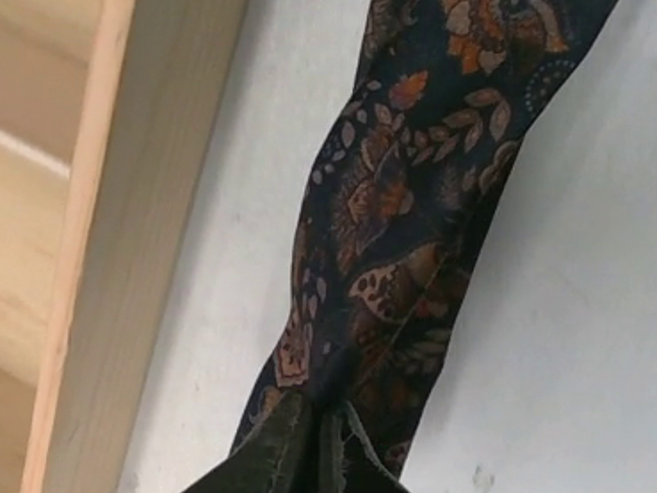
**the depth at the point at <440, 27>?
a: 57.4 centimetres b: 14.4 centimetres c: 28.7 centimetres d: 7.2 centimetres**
b

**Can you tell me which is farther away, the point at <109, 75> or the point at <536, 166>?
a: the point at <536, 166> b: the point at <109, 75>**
a

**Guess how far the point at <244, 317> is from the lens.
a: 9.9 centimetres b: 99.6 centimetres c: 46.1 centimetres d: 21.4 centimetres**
d

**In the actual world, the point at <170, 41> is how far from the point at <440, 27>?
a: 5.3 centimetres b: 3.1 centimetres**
a

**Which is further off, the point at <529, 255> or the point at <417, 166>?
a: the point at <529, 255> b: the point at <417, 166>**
a

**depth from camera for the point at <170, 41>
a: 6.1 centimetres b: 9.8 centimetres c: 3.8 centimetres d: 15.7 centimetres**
d

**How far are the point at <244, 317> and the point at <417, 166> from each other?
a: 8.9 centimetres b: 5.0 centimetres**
a

